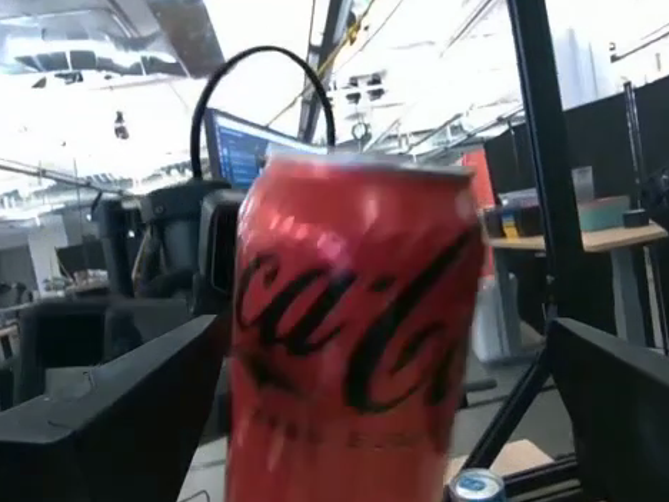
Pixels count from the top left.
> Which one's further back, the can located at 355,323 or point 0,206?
Point 0,206.
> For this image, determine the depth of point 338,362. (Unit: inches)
It's 3.7in away.
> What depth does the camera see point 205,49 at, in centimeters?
Point 205,49 sits about 373.7cm away.
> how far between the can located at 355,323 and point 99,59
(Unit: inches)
approx 167.1in
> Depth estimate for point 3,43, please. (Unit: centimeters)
Looks like 332.0cm.
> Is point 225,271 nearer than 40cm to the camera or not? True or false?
true
